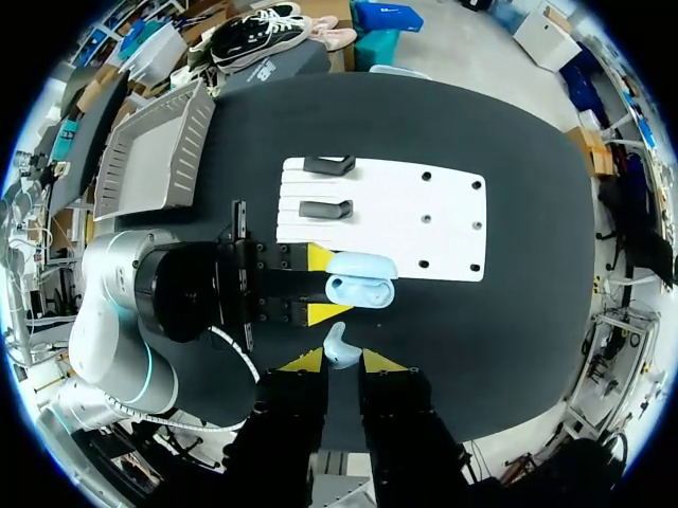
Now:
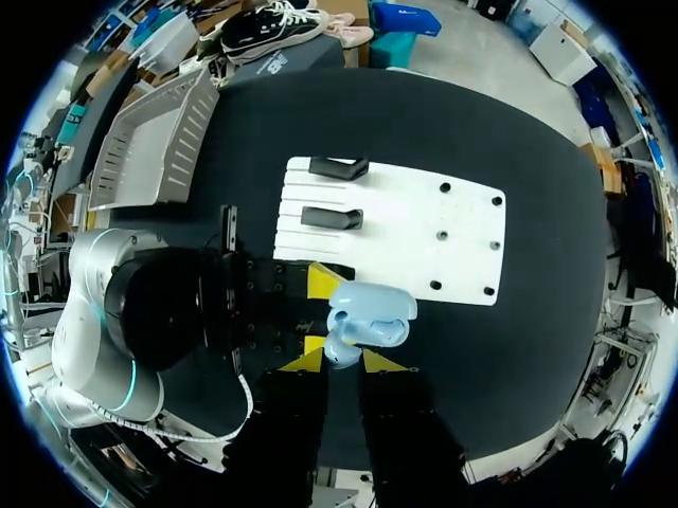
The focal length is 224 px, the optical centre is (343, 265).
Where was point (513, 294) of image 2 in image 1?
[499, 271]
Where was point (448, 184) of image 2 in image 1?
[429, 173]
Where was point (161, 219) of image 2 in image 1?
[167, 223]
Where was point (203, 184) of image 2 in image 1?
[207, 187]
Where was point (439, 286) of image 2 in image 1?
[426, 264]
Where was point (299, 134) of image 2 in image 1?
[292, 137]
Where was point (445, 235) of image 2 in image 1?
[429, 218]
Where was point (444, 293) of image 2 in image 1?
[432, 271]
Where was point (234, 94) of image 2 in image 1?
[229, 103]
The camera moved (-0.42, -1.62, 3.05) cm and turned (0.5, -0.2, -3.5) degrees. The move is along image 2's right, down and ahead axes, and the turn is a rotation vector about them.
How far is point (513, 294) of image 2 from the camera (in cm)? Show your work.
In image 1: (499, 271)
Lens distortion: too large to triangulate
Estimated depth ≈ 25.5 cm
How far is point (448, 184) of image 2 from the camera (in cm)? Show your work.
In image 1: (429, 173)
Lens distortion: too large to triangulate
Estimated depth ≈ 24.0 cm
